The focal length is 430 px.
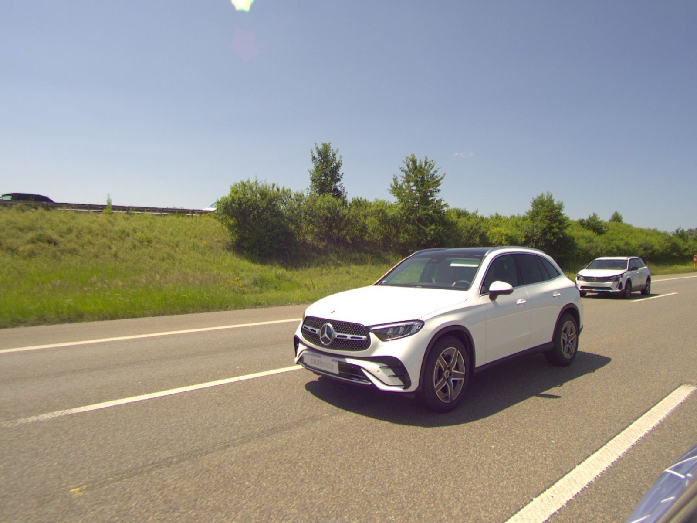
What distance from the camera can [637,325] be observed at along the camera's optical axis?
987 centimetres

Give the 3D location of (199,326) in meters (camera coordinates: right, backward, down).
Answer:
(-3.30, -9.44, 1.37)

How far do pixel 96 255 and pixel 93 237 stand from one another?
12.1ft

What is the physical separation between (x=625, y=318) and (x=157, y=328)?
437 inches

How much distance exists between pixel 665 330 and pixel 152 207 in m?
25.0

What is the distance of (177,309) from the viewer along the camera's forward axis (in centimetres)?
1195

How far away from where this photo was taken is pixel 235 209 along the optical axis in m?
23.3

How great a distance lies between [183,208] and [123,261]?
10.0 metres

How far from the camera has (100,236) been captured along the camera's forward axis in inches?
783

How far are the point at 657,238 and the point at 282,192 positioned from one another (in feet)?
247

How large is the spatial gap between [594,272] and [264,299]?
12993 mm

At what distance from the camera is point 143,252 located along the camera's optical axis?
785 inches

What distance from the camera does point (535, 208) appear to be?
150 feet

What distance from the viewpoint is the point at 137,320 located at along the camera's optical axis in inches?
405

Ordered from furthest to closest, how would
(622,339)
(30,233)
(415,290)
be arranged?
(30,233), (622,339), (415,290)

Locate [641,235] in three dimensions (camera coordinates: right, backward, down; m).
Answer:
(48.93, -74.42, -4.22)

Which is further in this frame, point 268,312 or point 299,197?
point 299,197

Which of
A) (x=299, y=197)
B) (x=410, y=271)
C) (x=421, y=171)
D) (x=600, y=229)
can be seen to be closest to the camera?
(x=410, y=271)

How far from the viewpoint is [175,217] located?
25764mm

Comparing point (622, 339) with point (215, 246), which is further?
point (215, 246)

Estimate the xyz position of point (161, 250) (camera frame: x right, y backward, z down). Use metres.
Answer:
(-8.89, -20.21, -0.49)

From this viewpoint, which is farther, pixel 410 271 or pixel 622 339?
pixel 622 339

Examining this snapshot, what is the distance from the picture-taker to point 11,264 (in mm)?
15240
